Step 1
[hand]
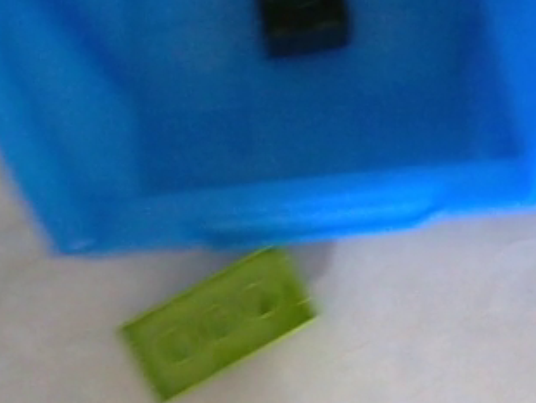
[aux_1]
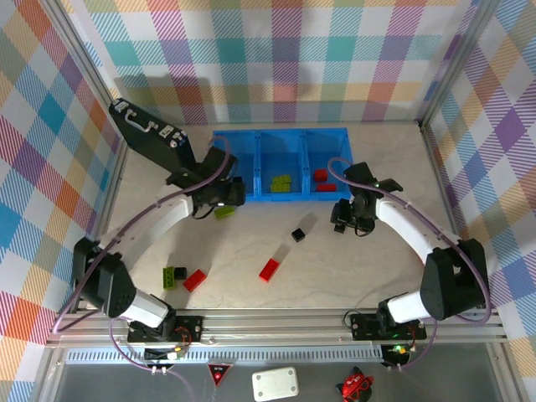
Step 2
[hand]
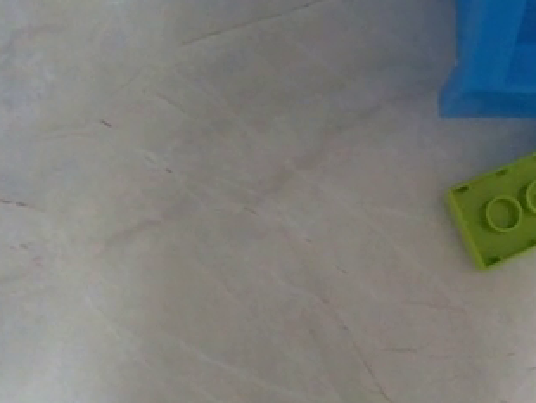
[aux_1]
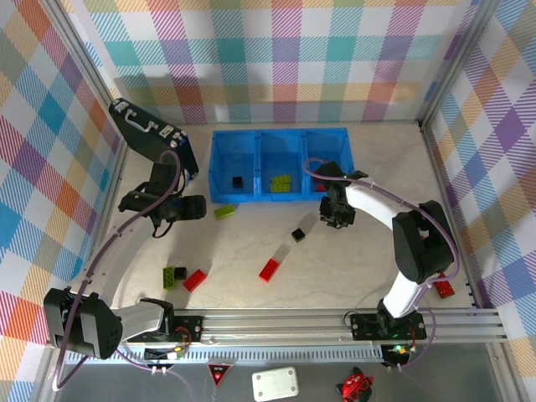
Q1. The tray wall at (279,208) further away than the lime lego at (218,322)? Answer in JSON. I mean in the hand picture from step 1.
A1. {"result": false}

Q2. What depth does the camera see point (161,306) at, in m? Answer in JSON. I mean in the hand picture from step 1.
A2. {"result_m": 0.240}

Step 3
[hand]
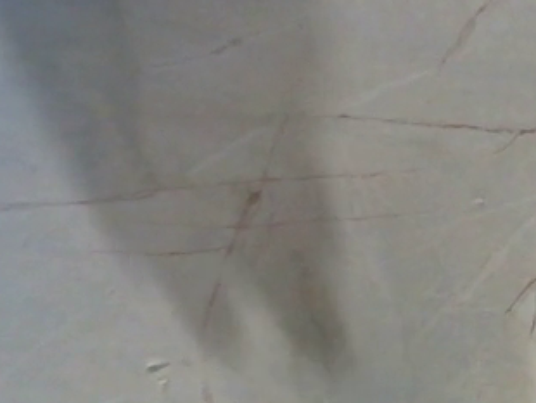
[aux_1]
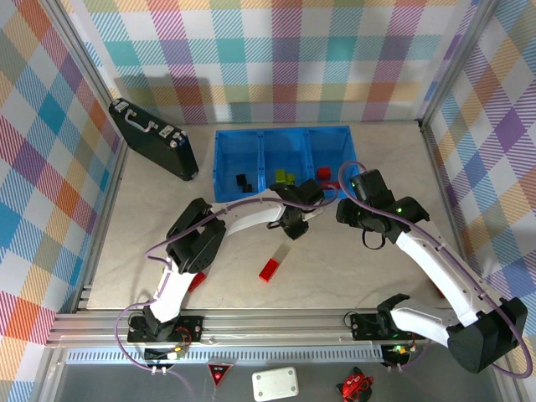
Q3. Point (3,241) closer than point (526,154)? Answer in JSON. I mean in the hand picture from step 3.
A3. {"result": false}

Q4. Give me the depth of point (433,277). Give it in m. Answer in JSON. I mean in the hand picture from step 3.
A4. {"result_m": 0.105}

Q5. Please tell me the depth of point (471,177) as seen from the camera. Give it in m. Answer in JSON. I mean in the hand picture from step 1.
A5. {"result_m": 0.198}

